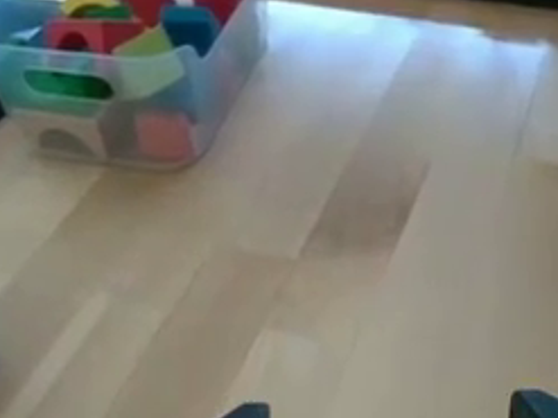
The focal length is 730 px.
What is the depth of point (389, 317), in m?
0.365
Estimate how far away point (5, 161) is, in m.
0.466
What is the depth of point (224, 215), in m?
0.422
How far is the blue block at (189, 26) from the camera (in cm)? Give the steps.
Real size ≈ 3.3 cm
Edges: (163, 16), (216, 37)
Apparent size = √((216 - 163)² + (37 - 16)²) = 57 px
Depth = focal length · real size / apparent size = 730 · 3.3 / 57 = 42.3 cm
